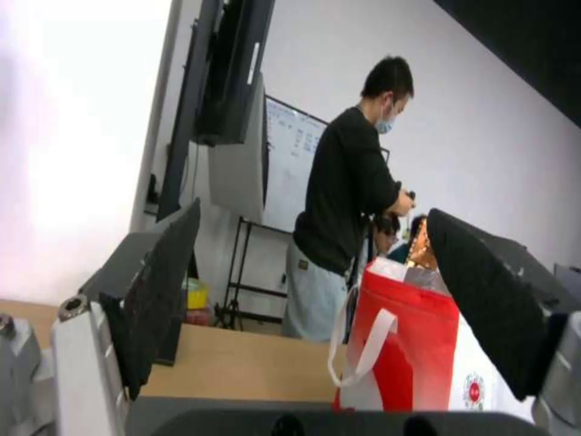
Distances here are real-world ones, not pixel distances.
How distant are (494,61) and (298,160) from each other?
3.010 metres

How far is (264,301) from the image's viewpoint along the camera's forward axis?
3.260m

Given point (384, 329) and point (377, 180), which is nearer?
point (384, 329)

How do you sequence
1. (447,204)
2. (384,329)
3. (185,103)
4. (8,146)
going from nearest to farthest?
(384,329) < (8,146) < (185,103) < (447,204)

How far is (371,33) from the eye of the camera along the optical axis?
3299mm

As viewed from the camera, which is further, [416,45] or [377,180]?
[416,45]

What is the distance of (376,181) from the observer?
1.303 m

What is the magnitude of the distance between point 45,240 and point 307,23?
2.955 m

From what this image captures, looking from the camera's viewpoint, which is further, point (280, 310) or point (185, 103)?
point (280, 310)

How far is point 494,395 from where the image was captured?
0.439 m

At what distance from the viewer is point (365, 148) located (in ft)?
4.378

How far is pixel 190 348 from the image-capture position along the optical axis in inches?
27.48

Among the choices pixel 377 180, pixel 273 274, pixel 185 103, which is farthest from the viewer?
pixel 273 274

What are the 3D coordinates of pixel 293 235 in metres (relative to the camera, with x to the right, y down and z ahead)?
(0.012, 0.072, 1.568)

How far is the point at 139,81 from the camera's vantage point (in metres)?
0.705

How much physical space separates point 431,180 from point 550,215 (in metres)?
2.400

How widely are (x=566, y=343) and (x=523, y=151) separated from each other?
5.310 metres

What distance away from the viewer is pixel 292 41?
3.027m

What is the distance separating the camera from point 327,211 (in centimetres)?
141.7

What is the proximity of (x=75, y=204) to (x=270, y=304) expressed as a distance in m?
2.729

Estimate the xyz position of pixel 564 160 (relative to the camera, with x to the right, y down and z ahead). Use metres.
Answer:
(4.225, -0.644, 4.490)

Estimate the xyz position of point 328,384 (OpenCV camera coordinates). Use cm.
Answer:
(9.7, 32.6, 75.8)

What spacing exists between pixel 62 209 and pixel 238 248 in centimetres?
231.0
